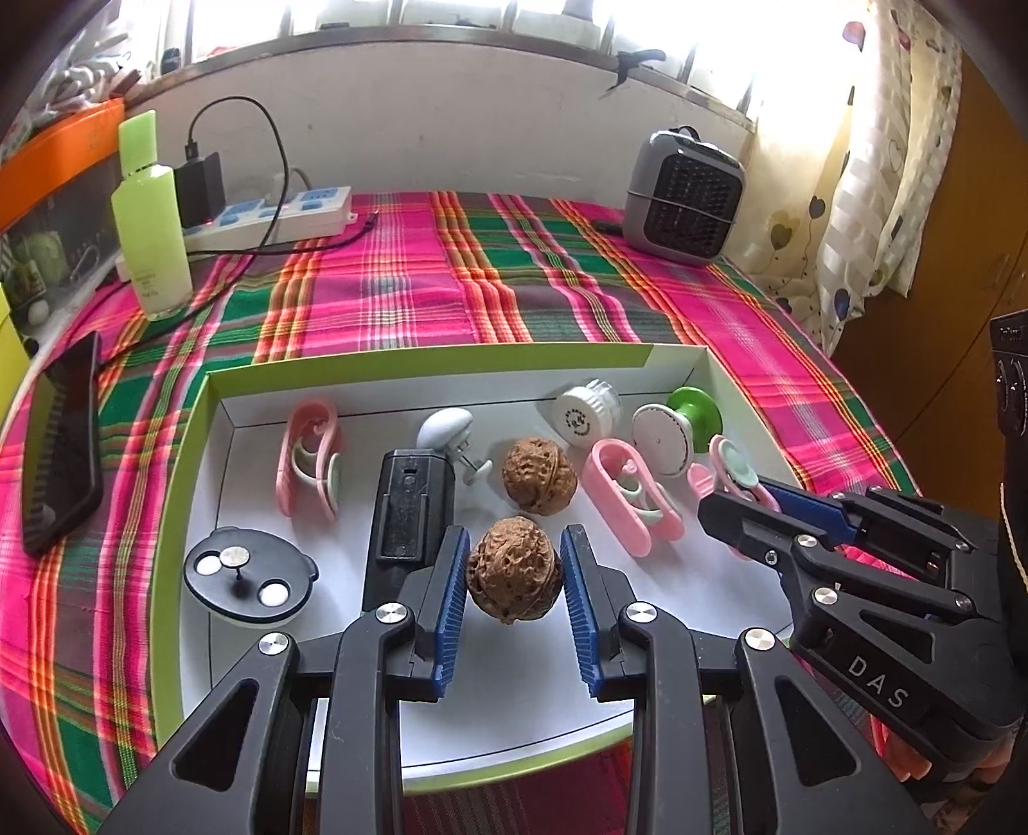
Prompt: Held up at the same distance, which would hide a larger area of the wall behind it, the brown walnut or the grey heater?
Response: the grey heater

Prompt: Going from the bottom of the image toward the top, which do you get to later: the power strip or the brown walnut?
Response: the power strip

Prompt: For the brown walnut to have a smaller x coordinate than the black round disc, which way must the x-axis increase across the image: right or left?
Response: left

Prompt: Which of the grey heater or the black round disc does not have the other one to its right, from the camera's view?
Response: the grey heater

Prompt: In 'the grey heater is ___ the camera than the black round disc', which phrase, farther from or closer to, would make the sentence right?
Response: farther from

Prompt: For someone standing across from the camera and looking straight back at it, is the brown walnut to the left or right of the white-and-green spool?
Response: right

